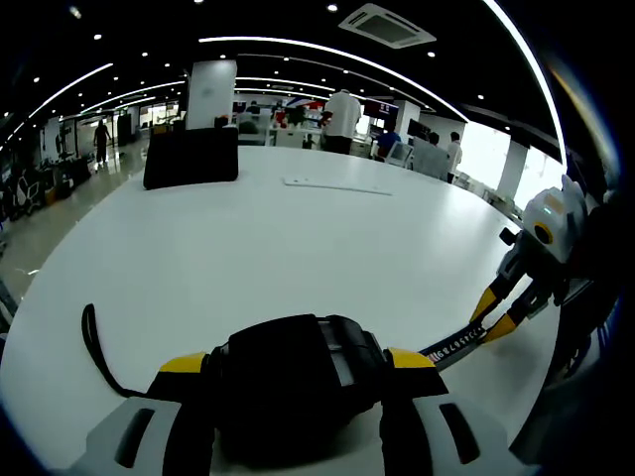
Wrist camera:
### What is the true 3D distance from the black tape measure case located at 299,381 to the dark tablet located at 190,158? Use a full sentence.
The estimated distance from the dark tablet located at 190,158 to the black tape measure case located at 299,381 is 19.4 inches.

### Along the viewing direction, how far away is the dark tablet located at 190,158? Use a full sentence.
Along the camera's viewing axis, the dark tablet located at 190,158 is 15.4 inches out.

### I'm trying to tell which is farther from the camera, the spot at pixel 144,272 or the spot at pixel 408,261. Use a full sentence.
In terms of distance to the camera, between the spot at pixel 144,272 and the spot at pixel 408,261 the larger belongs to the spot at pixel 408,261.

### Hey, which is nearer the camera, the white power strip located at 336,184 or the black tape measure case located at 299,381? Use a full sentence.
Of the black tape measure case located at 299,381 and the white power strip located at 336,184, the one nearer the lens is the black tape measure case.

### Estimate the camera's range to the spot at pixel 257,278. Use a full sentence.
The distance between the lens and the spot at pixel 257,278 is 8.1 inches.

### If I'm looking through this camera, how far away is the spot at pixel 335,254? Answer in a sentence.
The camera's distance to the spot at pixel 335,254 comes out to 10.0 inches.

